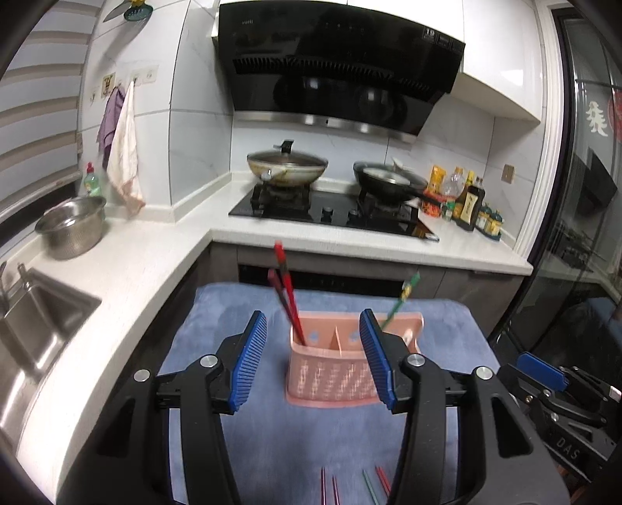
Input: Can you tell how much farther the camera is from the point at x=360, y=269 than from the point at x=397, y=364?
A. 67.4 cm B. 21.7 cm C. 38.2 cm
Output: A.
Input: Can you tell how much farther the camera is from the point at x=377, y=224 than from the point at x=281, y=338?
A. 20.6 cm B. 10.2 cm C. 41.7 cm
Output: C.
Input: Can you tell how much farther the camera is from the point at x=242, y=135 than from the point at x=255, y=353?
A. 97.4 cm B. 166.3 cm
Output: A.
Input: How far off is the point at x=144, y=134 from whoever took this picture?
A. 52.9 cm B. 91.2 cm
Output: A.
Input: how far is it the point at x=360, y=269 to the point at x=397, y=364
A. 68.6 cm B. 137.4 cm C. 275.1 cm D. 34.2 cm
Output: A.
